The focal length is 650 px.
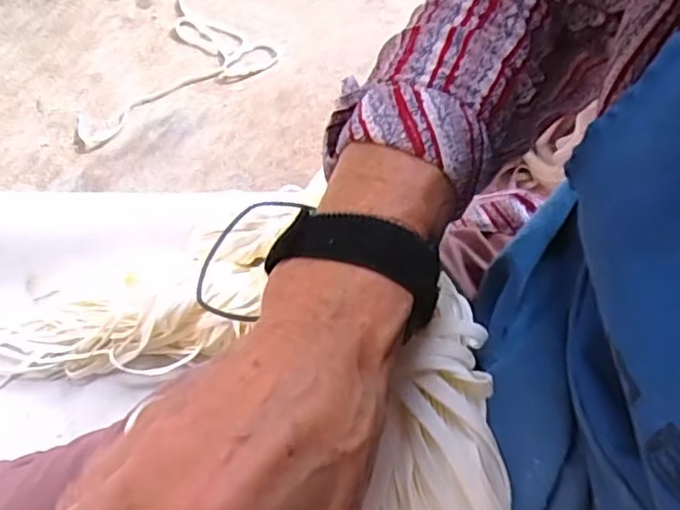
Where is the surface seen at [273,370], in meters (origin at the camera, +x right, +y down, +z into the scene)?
(-0.023, 0.038, 0.216)

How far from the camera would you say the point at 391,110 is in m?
0.261

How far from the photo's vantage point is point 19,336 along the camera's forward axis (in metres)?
0.648

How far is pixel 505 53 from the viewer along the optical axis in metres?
0.271

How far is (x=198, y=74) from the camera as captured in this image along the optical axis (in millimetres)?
954

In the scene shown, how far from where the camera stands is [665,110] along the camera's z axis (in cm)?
21.8

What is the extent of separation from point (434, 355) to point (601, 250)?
0.084 metres

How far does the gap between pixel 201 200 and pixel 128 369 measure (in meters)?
0.208

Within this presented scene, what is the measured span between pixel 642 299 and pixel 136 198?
0.624 m

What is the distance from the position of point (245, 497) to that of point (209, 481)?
1.1cm

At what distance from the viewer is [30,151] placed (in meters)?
0.812

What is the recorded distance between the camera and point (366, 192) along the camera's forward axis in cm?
24.8

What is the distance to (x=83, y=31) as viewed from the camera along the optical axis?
3.208 feet

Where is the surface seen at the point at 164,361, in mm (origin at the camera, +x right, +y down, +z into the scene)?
(-183, 109, 661)

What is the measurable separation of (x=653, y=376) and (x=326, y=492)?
11.7 cm

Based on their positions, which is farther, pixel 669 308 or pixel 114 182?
pixel 114 182

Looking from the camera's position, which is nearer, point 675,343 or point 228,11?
point 675,343

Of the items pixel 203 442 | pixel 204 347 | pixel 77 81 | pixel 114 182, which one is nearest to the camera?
pixel 203 442

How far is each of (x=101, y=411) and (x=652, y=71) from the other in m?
0.563

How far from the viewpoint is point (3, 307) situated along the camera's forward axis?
0.660 m

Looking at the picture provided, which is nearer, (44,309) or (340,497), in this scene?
(340,497)

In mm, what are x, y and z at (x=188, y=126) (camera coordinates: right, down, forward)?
(-216, -183, 888)

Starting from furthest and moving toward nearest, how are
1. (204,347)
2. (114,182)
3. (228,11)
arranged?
(228,11) > (114,182) > (204,347)
